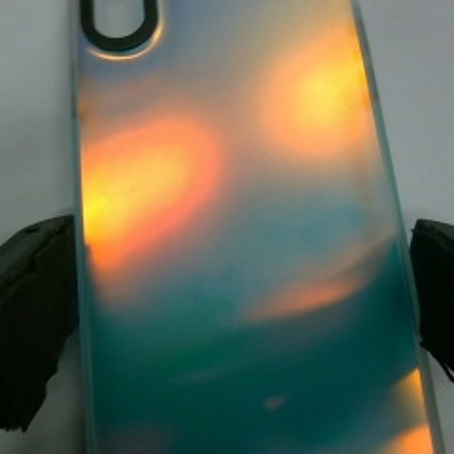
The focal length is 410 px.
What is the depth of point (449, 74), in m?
0.11
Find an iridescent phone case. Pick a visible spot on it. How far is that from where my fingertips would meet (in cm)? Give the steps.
Where the fingertips would meet: at (239, 254), depth ≈ 11.4 cm
Iridescent phone case: at (239, 235), depth ≈ 8.8 cm
Ahead = object depth − fingertip depth = 8.8 − 11.4 = -2.6 cm
Right of the fingertips ≈ -0.2 cm
Down from the fingertips ≈ -0.6 cm
Distance = √(ahead² + right² + down²) = √((-2.6)² + (-0.2)² + (-0.6)²) = 2.7 cm
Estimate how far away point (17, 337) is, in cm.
6.9
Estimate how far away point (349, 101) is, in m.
0.10
